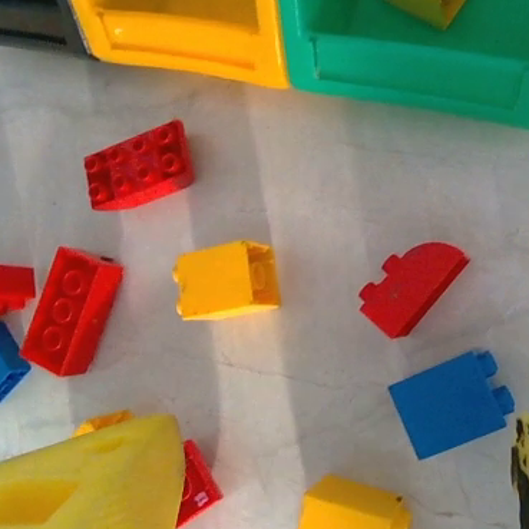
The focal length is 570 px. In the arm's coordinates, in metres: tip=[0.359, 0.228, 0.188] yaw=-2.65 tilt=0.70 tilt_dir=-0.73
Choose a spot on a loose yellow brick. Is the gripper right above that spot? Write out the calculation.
Loose yellow brick: pixel (351, 526)
Where the gripper would land: (443, 382)
Offset right in the picture ~ -0.040 m
Offset up in the picture ~ -0.058 m
Picture right, in the arm's axes = (cos(yaw), sin(yaw)) = (cos(-2.65), sin(-2.65)) = (-0.882, -0.472)
Picture up, in the arm's axes = (-sin(yaw), cos(yaw)) = (0.472, -0.882)
Move = offset right * picture right + offset up * picture up = -0.040 * (-0.882, -0.472) + (-0.058) * (0.472, -0.882) = (0.008, 0.070) m
Goal = tip + move = (0.359, 0.228) + (0.008, 0.070) = (0.367, 0.298) m
Distance to move = sqrt(0.008**2 + 0.070**2) = 0.070 m
Lined up (within 0.02 m)? 0.070 >= 0.02, so no
